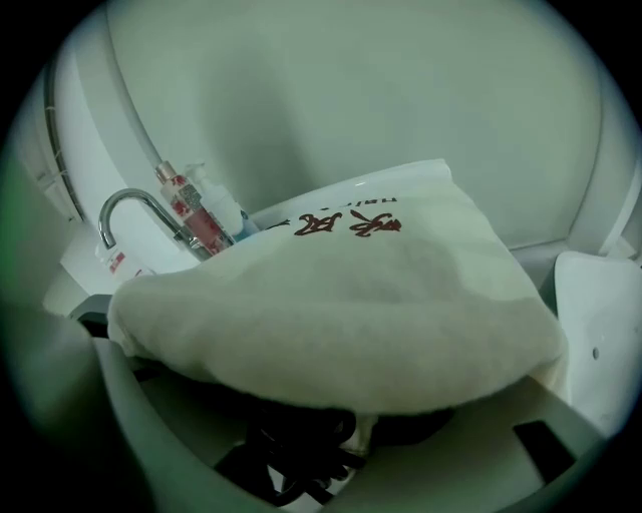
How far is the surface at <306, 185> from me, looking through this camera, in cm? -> ~37.2 centimeters
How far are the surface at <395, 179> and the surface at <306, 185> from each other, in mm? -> ~241 millimeters
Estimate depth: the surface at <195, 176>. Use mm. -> ~162 millimeters
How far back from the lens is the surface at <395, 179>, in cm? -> ~19.5 centimeters
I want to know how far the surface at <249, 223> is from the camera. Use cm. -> ~22.6 centimeters
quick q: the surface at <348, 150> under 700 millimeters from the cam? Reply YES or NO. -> YES
